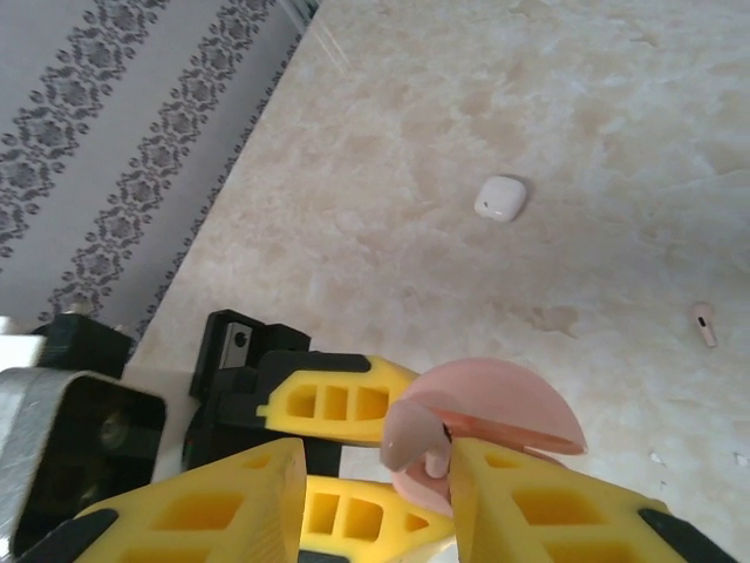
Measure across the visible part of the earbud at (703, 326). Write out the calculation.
Physical size ≈ 3.1 cm
Opposite edges: (701, 302), (705, 343)
Size in the image = √((705 - 701)² + (343 - 302)²) = 41 px
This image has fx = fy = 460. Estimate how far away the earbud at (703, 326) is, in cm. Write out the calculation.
Distance from the camera = focal length · physical size / size in the image = 460 · 3.1 / 41 = 34.8 cm
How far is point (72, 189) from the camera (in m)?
0.593
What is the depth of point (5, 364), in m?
0.123
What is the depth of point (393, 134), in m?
0.577
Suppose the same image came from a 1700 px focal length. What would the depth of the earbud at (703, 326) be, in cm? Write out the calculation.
Distance from the camera = focal length · physical size / size in the image = 1700 · 3.1 / 41 = 128.5 cm
